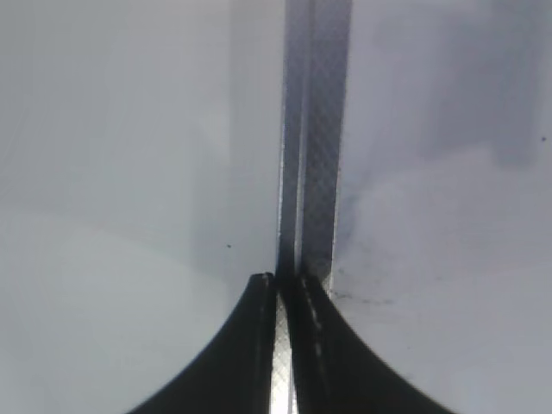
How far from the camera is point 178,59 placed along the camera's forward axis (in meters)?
0.12

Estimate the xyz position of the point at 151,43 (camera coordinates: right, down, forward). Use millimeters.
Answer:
(-35, -42, 120)

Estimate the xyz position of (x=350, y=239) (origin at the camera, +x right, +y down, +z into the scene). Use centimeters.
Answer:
(2.2, 1.4, 12.8)

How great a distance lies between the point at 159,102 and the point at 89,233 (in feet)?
0.15

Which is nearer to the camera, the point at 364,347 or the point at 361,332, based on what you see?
the point at 364,347

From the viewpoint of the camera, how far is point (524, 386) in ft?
0.45

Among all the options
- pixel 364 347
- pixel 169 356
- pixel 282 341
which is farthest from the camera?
pixel 169 356

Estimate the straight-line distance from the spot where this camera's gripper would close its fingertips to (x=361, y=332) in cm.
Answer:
2.8

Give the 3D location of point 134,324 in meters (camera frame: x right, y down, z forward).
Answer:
(-0.046, 0.043, 0.138)

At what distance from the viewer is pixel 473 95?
0.392 feet

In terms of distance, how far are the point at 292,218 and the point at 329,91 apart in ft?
0.12

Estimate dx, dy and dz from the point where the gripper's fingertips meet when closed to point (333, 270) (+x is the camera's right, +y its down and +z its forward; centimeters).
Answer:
(1.5, -0.8, 0.8)

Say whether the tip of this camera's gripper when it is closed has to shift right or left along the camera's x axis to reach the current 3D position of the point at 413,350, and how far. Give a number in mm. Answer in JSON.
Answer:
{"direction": "right", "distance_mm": 41}

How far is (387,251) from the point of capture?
0.424 feet

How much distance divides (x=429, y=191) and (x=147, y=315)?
96mm

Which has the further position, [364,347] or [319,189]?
[319,189]

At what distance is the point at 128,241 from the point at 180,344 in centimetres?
3.8

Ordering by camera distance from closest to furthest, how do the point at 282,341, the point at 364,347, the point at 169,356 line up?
the point at 364,347 → the point at 282,341 → the point at 169,356

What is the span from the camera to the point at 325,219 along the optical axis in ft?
0.41

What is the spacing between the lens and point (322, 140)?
11.9 cm

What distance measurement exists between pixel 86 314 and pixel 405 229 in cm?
10.4

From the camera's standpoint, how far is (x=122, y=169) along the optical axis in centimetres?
12.8

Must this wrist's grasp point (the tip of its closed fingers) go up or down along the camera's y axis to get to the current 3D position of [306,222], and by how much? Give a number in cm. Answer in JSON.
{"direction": "up", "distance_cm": 2.3}

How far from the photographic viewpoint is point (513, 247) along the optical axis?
0.419 ft

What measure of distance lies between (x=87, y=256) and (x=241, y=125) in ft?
0.21

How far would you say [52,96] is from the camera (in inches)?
4.90
